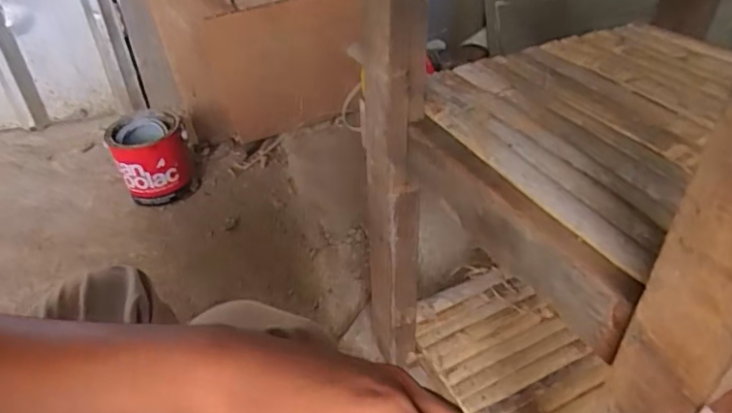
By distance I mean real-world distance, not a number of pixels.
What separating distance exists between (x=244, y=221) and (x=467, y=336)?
579 millimetres

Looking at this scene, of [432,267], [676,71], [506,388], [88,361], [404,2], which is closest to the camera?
[88,361]

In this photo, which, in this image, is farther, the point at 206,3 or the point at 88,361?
the point at 206,3

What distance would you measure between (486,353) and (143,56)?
1.171 metres

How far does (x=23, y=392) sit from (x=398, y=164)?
0.387m

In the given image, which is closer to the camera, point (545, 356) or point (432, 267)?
point (545, 356)

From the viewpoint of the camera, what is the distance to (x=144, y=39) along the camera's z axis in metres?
1.394

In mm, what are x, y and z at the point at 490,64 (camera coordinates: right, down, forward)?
(147, -168, 654)

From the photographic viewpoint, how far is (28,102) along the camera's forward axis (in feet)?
4.652

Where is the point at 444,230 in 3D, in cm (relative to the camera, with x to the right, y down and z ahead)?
(15.2, 4.6, 106.1)

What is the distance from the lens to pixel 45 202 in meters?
1.249

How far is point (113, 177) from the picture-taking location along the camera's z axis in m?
1.295

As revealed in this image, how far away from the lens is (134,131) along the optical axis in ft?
3.841

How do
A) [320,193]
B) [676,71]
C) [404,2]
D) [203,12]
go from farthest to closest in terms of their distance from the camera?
[203,12] > [320,193] > [676,71] > [404,2]

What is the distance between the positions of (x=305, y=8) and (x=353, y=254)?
0.671 metres

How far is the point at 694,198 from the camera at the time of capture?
0.280 m

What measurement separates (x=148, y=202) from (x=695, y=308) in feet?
3.671

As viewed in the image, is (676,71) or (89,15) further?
(89,15)

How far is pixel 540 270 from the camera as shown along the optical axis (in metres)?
0.431

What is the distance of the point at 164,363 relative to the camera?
0.849 feet

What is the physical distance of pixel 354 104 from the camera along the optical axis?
4.362ft

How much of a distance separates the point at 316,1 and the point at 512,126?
95.3cm

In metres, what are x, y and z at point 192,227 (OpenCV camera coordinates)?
(-0.361, 0.043, 1.148)
